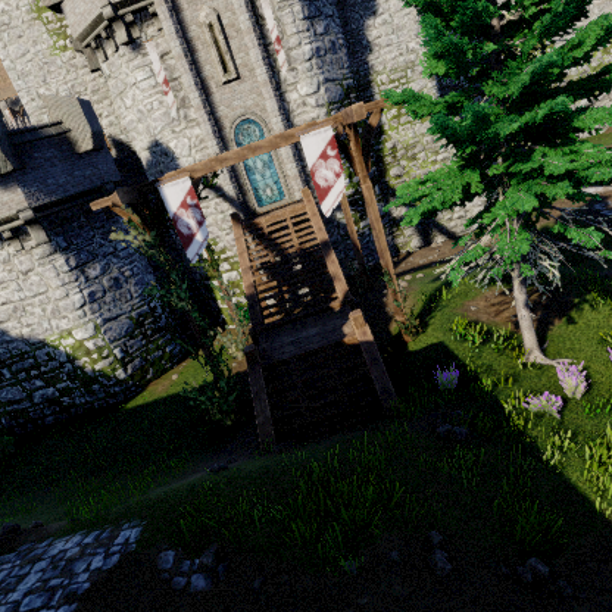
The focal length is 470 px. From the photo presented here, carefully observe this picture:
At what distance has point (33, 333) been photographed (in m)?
19.0

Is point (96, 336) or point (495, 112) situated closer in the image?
point (495, 112)

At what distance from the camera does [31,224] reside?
17.3m

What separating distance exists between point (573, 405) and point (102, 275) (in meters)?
17.3

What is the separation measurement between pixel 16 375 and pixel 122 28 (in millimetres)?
14786

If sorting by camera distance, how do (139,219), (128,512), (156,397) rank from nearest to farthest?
1. (128,512)
2. (139,219)
3. (156,397)

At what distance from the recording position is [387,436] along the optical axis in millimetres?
8668

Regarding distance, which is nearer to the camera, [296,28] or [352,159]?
[352,159]

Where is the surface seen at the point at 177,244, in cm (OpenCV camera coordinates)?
(-661, -307, 2420)

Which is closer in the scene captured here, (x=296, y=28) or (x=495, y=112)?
(x=495, y=112)

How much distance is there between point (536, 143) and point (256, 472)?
9249mm

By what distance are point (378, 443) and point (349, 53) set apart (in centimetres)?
2057

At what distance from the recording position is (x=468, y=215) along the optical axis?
24885mm

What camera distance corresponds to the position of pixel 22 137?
16.9 meters

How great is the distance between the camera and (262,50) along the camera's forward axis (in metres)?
19.7

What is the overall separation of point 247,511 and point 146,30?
19751 mm

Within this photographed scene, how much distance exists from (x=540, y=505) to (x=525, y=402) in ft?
10.5

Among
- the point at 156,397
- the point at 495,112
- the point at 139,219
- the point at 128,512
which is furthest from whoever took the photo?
the point at 156,397

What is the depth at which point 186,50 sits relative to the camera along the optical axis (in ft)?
64.0

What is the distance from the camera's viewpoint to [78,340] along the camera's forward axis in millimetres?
19206

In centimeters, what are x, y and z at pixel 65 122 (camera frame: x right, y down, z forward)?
(-904, -683, 1791)

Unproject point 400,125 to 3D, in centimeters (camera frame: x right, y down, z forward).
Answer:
(483, -914, 2465)

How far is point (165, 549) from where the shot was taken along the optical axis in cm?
695
